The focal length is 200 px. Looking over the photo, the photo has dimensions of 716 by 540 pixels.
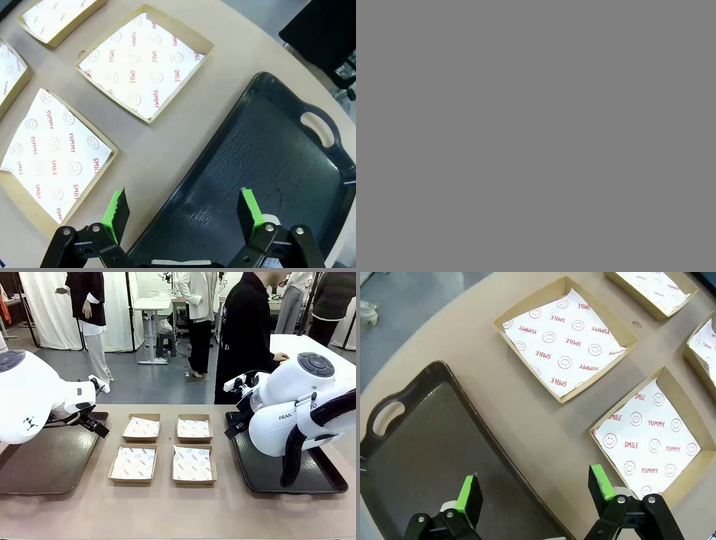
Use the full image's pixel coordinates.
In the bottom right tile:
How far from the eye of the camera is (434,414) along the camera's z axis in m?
0.27

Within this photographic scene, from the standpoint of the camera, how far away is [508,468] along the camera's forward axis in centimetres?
24.3

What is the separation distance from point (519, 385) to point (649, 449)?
19.1 cm

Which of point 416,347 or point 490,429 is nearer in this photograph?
point 490,429

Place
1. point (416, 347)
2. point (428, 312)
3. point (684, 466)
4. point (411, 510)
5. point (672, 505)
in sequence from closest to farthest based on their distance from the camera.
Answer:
point (672, 505)
point (684, 466)
point (411, 510)
point (416, 347)
point (428, 312)

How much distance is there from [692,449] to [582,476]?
0.538 ft

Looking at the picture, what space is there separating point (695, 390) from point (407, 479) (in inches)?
18.21

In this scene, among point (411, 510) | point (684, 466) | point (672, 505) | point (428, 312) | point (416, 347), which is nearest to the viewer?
point (672, 505)

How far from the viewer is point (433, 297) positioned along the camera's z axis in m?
1.14

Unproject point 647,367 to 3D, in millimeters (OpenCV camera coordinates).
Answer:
(158, -59, 249)

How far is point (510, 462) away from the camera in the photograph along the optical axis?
9.23 inches

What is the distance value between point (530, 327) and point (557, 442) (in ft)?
0.54

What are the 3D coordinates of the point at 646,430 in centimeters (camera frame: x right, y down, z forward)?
(14.5, 2.7, 23.3)

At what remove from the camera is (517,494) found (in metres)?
0.24

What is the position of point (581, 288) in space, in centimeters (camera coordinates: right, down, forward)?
(6.7, -17.1, 24.5)

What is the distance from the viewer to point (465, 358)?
27.9 cm

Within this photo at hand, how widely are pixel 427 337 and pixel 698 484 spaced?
493mm

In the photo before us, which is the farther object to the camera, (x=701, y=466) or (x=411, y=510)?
(x=411, y=510)

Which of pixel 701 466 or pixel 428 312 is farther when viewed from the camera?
pixel 428 312

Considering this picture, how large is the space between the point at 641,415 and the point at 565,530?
0.568 ft

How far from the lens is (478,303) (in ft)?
0.96

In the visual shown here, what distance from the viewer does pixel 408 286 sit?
1.21 m

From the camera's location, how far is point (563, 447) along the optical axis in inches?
9.64
